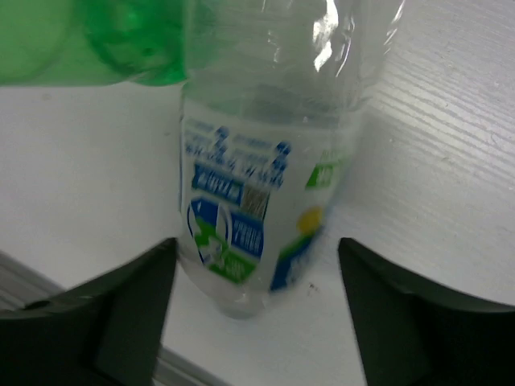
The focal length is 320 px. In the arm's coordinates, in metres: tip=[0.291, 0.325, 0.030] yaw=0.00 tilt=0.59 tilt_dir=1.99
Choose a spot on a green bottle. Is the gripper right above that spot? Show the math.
Green bottle: at (56, 42)
Spot straight below the gripper: (257, 244)
Offset right in the picture ~ -0.049 m
Offset up in the picture ~ 0.083 m
Picture right, in the arm's axes = (cos(yaw), sin(yaw)) = (cos(0.00), sin(0.00)) = (1.000, 0.000)
Picture up, in the arm's axes = (-sin(yaw), cos(yaw)) = (0.000, 1.000)
Move = offset right * picture right + offset up * picture up = -0.049 * (1.000, 0.000) + 0.083 * (0.000, 1.000) = (-0.049, 0.083) m
Target = tip + move = (0.291, 0.325) + (-0.049, 0.083) = (0.242, 0.408) m
Distance to move = sqrt((-0.049)**2 + 0.083**2) = 0.096 m
Lined up (within 0.02 m)? 0.096 >= 0.02, so no
